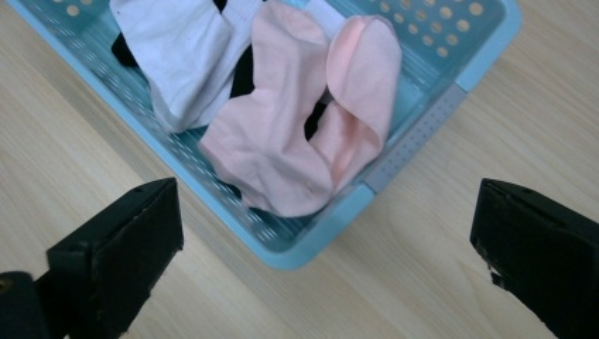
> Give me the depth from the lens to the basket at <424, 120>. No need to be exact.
17 centimetres
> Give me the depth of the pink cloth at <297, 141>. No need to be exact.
20 centimetres
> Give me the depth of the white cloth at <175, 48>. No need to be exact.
24 centimetres
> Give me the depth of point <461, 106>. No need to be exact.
26 centimetres
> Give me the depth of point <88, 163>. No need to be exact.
26 centimetres
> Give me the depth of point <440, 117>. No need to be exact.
17 centimetres
